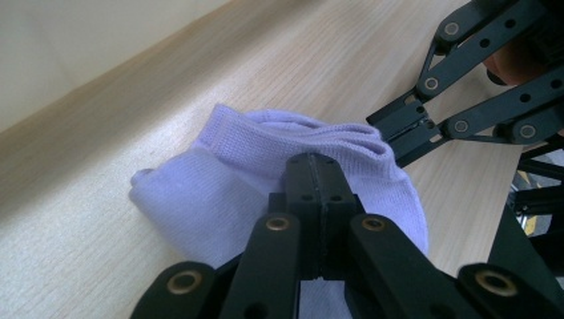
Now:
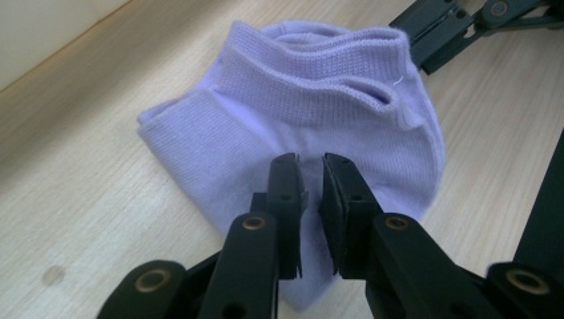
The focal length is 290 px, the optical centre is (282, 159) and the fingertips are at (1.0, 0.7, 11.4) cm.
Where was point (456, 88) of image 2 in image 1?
[418, 172]
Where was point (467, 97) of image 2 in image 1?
[428, 180]
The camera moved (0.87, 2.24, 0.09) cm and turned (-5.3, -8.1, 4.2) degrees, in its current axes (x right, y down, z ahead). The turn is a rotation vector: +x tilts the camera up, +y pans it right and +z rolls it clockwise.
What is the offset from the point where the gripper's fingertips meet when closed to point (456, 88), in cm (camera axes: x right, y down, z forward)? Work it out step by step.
Match in image 1: (418, 172)
Lens distortion: small
With the camera's turn undone = (418, 172) rotated by (5.3, 8.1, -4.2) degrees = (472, 133)
Disparity in y = 133 - 88 = 45 px
Pixels from centre = 133 - 159 = -26 px
Depth = (focal length · move down - pixels from centre · move ahead) / disparity = (290 · 2.24 - (-26) · 0.09) / 45 = (649.6 - (-2.34)) / 45 = 651.94 / 45 = 14.5 cm
Right of the camera = (x - centre x) · depth / focal length = (456 - 282) · 14.5 / 290 = 8.7 cm
Down from the camera = (y - centre y) · depth / focal length = (88 - 159) · 14.5 / 290 = -3.5 cm
Offset = (right, down, depth) - fingertips = (8.7, -3.5, 14.5) - (1.0, 0.7, 11.4) = (7.7, -4.2, 3.1) cm
Between the fingers? no
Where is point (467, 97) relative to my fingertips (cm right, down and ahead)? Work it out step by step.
Match in image 1: (428, 180)
Lens distortion: small
With the camera's turn undone = (428, 180) rotated by (5.3, 8.1, -4.2) degrees = (484, 141)
Disparity in y = 141 - 97 = 44 px
Pixels from centre = 141 - 159 = -18 px
Depth = (focal length · move down - pixels from centre · move ahead) / disparity = (290 · 2.24 - (-18) · 0.09) / 44 = (649.6 - (-1.62)) / 44 = 651.22 / 44 = 14.8 cm
Right of the camera ≈ 9.6 cm
Down from the camera ≈ -3.2 cm
Offset = (right, down, depth) - fingertips = (9.6, -3.2, 14.8) - (1.0, 0.7, 11.4) = (8.6, -3.9, 3.4) cm
Between the fingers? no
